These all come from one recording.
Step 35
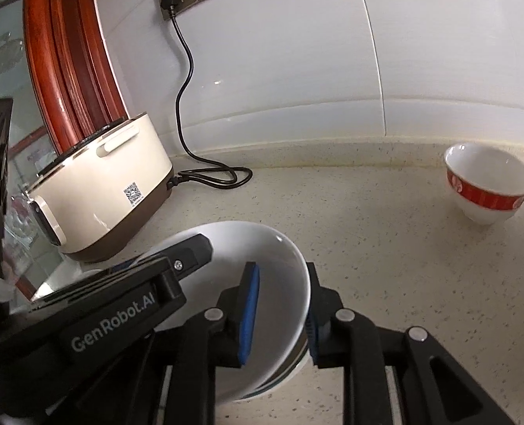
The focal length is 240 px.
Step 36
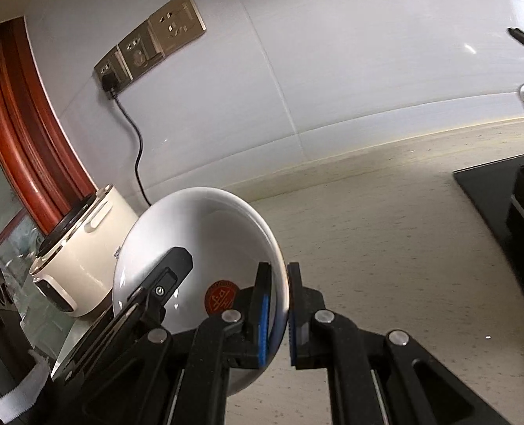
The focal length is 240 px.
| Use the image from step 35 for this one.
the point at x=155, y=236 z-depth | 0.327 m. |
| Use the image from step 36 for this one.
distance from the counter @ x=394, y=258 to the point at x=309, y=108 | 0.241 m. |
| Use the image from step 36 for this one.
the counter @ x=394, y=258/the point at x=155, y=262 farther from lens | The counter @ x=394, y=258. |
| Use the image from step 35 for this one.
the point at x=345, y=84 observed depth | 0.270 m. |
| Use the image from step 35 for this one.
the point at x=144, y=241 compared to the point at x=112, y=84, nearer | The point at x=144, y=241. |
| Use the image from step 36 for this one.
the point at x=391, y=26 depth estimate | 0.225 m. |
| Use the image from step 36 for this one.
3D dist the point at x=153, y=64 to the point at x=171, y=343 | 0.420 m. |
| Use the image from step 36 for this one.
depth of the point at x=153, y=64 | 0.324 m. |
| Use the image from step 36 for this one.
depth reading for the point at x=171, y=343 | 0.070 m. |
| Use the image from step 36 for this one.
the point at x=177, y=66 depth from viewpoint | 0.326 m. |
